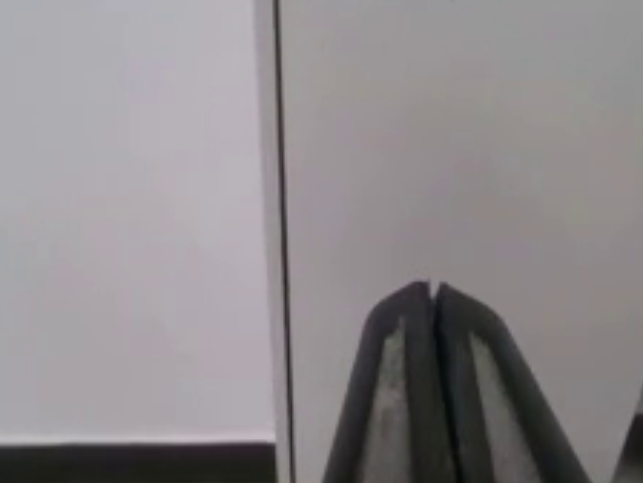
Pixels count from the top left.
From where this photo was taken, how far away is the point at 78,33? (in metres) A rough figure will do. Approx. 0.86 m.
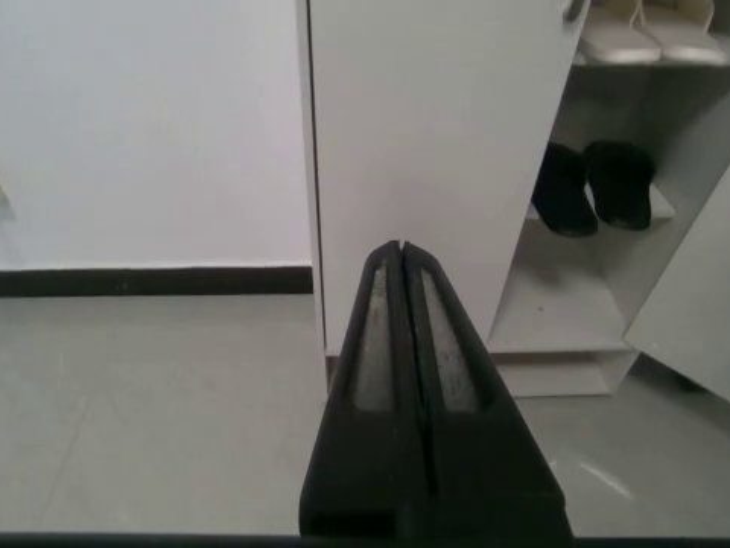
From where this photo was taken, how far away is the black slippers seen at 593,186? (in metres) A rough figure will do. Approx. 0.80 m.
